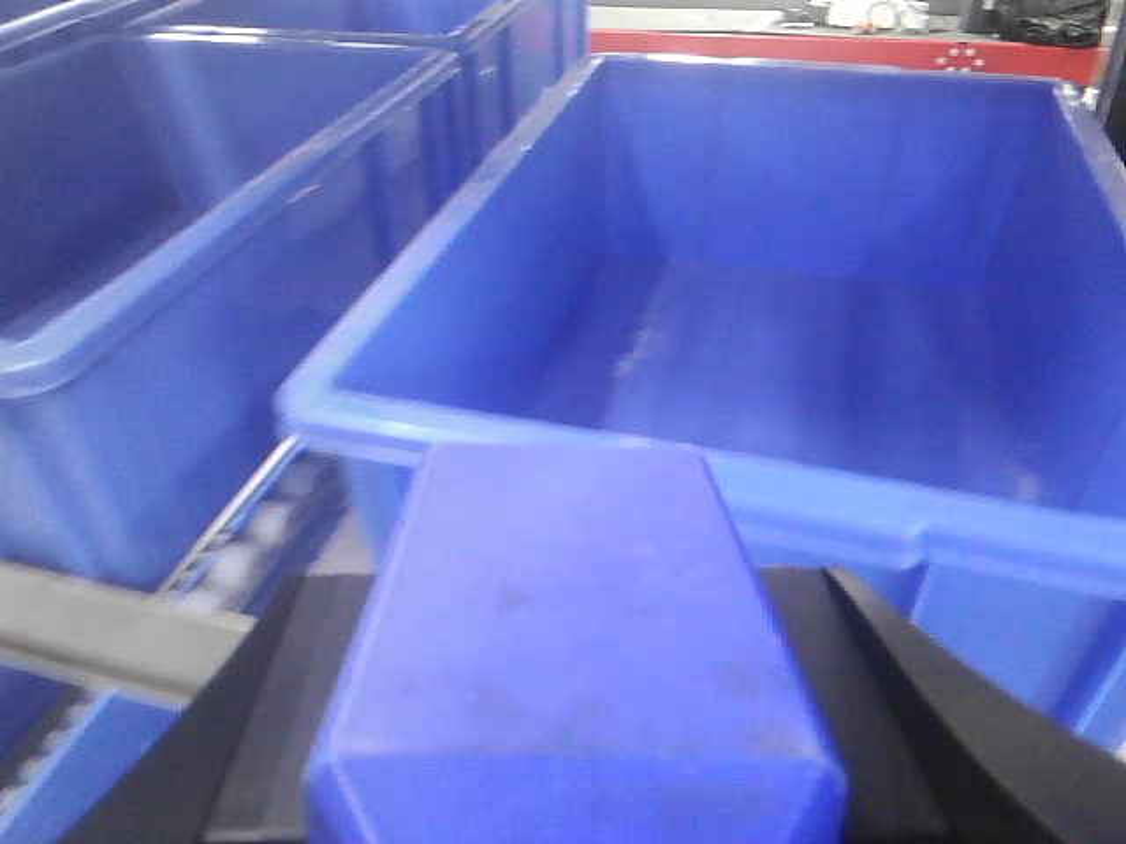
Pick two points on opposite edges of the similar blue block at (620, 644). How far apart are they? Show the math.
Actual size ~ 3.8 cm
Edges: (352, 644), (785, 644)
Apparent size = 785 - 352 = 433 px
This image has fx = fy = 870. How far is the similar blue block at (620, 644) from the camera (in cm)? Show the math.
Depth = focal length * actual size / apparent size = 870 * 3.8 / 433 = 7.6 cm
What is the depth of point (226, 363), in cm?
50.0
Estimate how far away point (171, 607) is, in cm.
44.6
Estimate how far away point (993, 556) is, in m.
0.28
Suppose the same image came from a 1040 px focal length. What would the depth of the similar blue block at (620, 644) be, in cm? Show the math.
Depth = focal length * actual size / apparent size = 1040 * 3.8 / 433 = 9.1 cm
